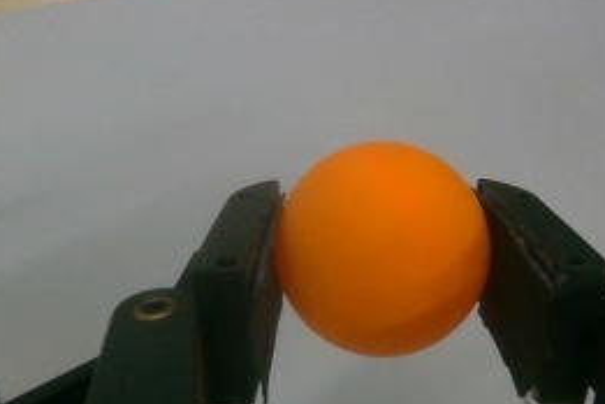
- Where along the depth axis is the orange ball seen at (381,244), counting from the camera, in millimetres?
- Approximately 71 millimetres.
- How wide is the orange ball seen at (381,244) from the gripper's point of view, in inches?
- Approximately 1.3 inches.
